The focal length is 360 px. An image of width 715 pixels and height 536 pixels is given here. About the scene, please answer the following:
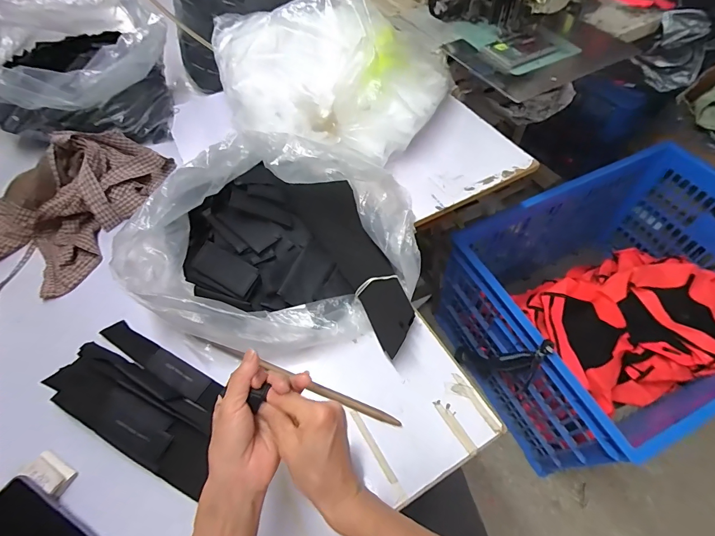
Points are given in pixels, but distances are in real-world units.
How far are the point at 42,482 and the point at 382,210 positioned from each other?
1.848 ft

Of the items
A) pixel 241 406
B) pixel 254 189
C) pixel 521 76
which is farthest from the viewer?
pixel 521 76

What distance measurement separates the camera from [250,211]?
58.0 centimetres

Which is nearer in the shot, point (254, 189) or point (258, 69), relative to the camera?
point (254, 189)

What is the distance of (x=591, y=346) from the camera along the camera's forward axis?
3.761 feet

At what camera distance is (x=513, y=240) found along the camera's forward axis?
3.808ft

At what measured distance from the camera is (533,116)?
91.6 centimetres

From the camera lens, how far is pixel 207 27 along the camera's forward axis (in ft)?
2.642

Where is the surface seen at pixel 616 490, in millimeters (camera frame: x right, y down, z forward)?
(737, 632, 1037)

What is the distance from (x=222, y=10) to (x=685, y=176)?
136.7cm

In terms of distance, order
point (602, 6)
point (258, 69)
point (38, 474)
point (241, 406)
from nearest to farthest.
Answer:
point (241, 406), point (38, 474), point (258, 69), point (602, 6)

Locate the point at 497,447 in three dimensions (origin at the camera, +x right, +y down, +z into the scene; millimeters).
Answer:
(423, 544, 1107)

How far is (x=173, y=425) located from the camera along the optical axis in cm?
47.7

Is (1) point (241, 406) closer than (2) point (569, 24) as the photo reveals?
Yes

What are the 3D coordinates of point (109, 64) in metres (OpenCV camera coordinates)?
(-0.498, -0.410, 0.733)

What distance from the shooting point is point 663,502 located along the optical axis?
1007 millimetres

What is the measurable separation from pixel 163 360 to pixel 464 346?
98.0 centimetres

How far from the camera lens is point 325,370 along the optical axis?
1.781 feet

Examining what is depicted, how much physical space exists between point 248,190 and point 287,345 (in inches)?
10.36

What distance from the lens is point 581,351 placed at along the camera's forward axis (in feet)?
3.798

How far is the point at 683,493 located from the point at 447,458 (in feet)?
3.357

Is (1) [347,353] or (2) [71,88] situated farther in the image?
(2) [71,88]

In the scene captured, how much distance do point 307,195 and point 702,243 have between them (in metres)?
1.286
